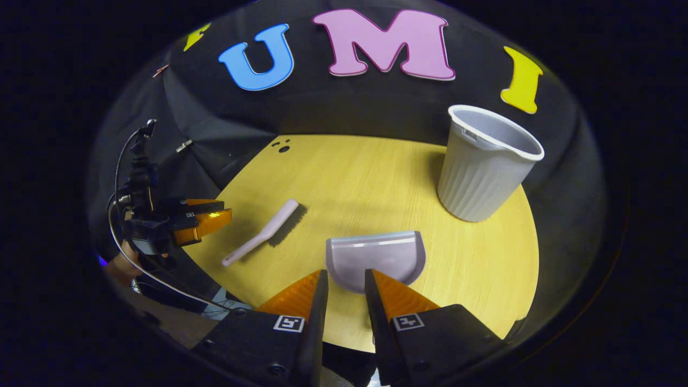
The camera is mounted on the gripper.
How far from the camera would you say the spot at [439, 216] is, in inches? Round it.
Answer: Looks like 16 in.
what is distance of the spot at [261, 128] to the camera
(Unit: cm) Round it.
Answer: Around 67 cm.
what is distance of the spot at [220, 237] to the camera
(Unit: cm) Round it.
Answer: About 47 cm from the camera.
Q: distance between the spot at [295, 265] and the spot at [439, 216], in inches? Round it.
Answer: I get 16 in.
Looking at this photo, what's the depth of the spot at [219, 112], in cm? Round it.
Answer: 57 cm, roughly.
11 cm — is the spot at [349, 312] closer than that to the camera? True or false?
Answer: False.
